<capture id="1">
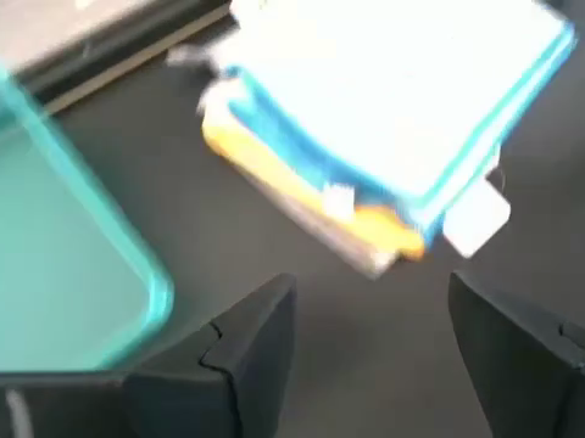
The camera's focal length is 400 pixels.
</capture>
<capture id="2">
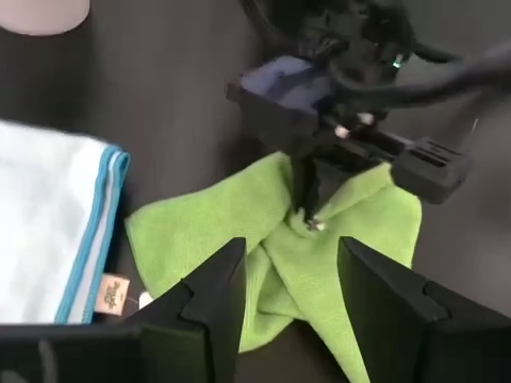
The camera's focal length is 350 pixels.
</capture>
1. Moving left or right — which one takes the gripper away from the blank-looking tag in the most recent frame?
right
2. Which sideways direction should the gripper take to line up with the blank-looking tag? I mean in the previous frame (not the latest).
right
